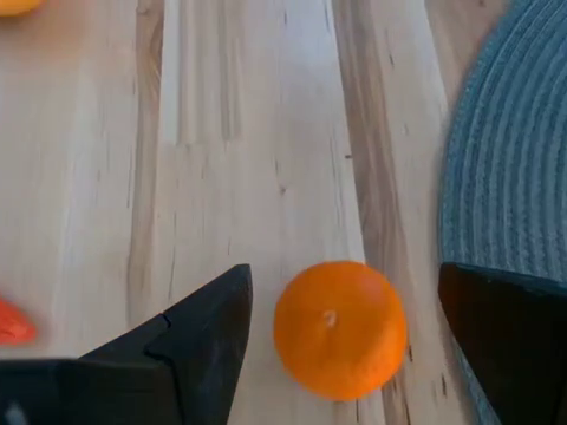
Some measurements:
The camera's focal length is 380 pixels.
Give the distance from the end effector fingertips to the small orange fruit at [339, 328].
17 millimeters
